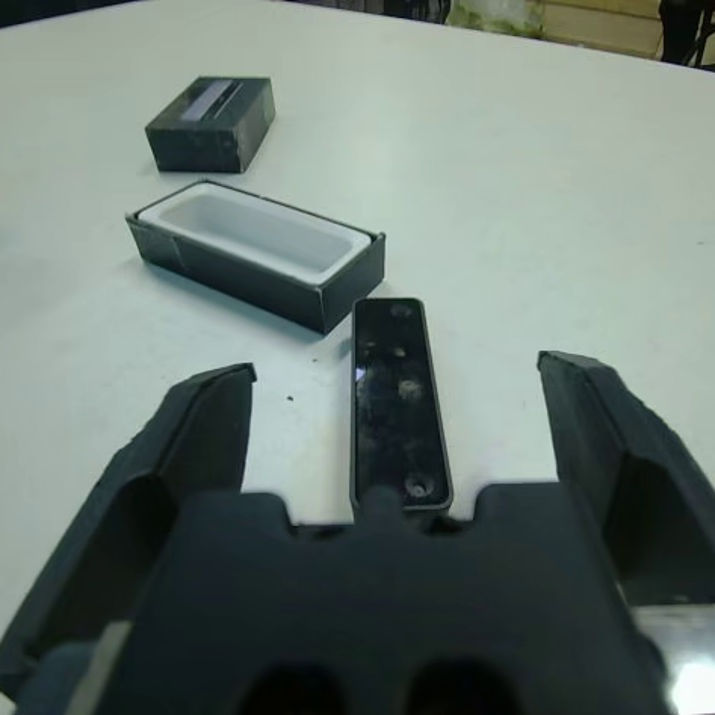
How long is the box at 275,271, as best you can tell? In m, please. -> 0.111 metres
What depth does the camera see the box at 275,271 at? In m, please. -> 0.174 metres
